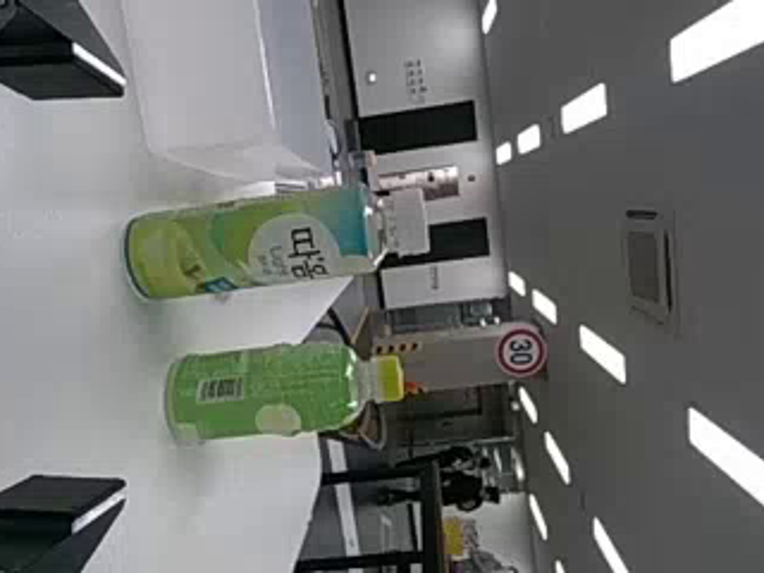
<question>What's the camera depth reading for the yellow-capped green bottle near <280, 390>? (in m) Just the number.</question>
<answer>0.36</answer>
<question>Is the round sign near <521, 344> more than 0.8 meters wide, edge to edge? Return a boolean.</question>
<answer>false</answer>
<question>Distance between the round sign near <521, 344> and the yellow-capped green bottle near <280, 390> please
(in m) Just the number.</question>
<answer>4.69</answer>
